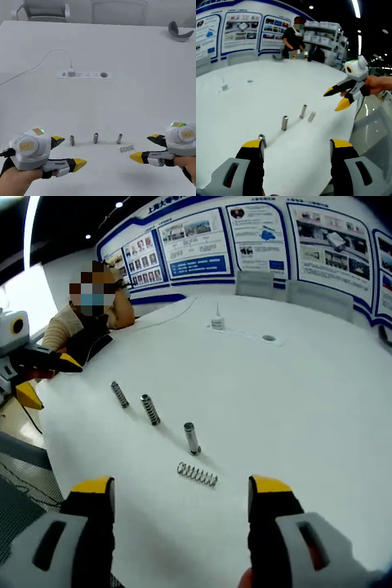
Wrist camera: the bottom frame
- nearest to cam (the point at (132, 509)|the point at (135, 303)): the point at (132, 509)
- camera range to the bare short steel pin at (191, 438): 198mm
- est. distance the bare short steel pin at (191, 438) to the point at (98, 422): 206mm
- the point at (179, 368) distance from the point at (135, 303): 3815mm
- more distant of the point at (179, 368) / the point at (98, 422): the point at (179, 368)
- camera proximity the point at (198, 379) vs the point at (145, 341): the point at (198, 379)
